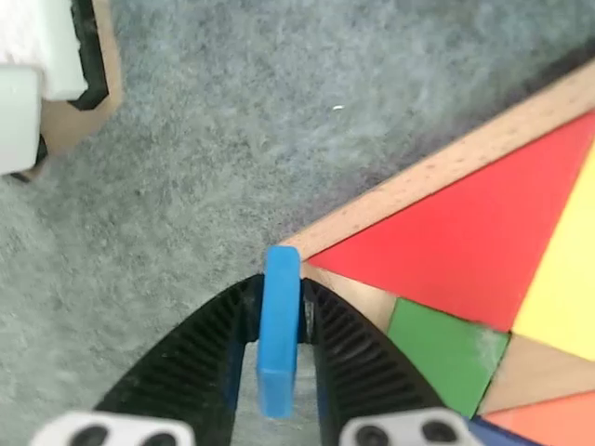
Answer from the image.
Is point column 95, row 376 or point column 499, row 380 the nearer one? point column 499, row 380
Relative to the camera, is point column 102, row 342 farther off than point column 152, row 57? yes
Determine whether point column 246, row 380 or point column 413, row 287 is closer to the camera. point column 413, row 287
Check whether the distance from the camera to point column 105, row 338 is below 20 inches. yes
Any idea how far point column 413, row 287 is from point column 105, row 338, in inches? 6.4 inches
